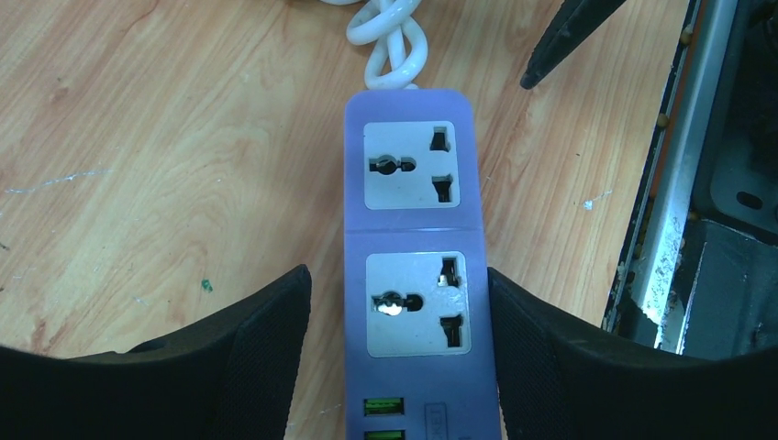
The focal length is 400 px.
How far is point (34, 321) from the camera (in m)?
0.156
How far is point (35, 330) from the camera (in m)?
0.155
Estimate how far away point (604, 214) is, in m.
0.172
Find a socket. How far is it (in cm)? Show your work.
Position in the image: (416, 311)
Edge pixels: (415, 253), (419, 355)
Span in the image = √((419 - 415)² + (355 - 253)²) = 102 px
True span ≈ 3.3 cm
Depth = focal length × true span / span in the image = 400 × 3.3 / 102 = 12.9 cm
